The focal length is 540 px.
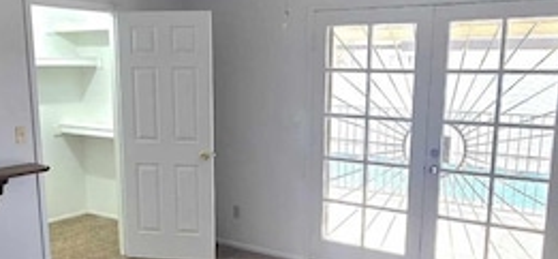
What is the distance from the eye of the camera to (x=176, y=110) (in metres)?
4.12

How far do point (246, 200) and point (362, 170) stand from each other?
1101mm

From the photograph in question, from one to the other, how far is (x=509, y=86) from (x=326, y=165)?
139 centimetres

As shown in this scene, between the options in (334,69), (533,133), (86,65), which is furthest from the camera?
(86,65)

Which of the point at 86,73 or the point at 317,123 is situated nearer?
the point at 317,123

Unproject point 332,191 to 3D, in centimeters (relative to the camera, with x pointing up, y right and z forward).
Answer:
(-47, 40, 407)

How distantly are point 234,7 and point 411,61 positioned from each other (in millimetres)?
1514

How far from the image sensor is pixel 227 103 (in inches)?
177

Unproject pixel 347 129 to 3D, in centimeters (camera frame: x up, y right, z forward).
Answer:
(-1, 49, 393)

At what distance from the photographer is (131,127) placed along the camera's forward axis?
13.7ft

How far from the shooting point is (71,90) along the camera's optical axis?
18.3ft

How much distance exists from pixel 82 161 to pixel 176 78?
221 centimetres

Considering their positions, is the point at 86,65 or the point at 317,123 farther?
the point at 86,65

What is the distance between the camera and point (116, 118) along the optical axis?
4.19 m

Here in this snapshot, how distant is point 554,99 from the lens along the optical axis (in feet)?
10.4

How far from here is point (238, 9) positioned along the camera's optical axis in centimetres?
434

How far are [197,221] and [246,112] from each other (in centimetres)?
95

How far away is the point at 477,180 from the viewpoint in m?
3.44

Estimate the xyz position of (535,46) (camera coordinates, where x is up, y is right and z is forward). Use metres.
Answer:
(0.47, 1.47, 3.20)

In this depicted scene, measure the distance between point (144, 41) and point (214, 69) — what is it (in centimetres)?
67

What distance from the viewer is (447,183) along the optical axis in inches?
140

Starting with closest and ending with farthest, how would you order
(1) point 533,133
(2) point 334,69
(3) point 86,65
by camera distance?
(1) point 533,133 < (2) point 334,69 < (3) point 86,65

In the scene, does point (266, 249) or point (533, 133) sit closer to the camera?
point (533, 133)
